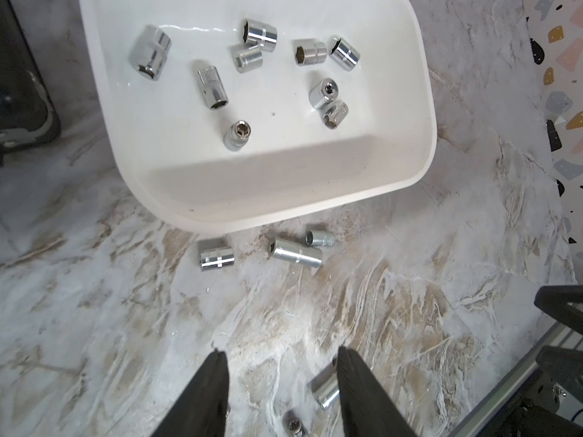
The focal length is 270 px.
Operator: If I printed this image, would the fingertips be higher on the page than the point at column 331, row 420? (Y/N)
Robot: Y.
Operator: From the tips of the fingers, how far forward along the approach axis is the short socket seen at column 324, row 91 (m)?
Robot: About 0.192 metres, forward only.
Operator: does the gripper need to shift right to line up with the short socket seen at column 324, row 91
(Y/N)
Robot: Y
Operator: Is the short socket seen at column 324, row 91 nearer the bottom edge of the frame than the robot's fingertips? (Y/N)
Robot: N.
